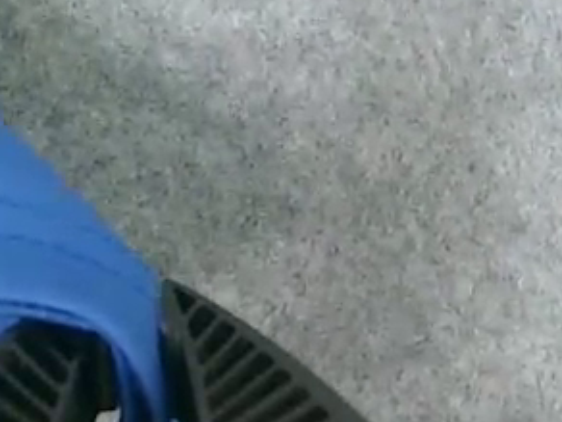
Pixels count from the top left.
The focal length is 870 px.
What's the z-distance of pixel [524, 24] from the camera?
Answer: about 13.7 inches
Distance of pixel [24, 72] relative to pixel [526, 384]?
Answer: about 8.9 inches
Tell me the distance between pixel [455, 195] and pixel [524, 24].
Answer: about 2.9 inches
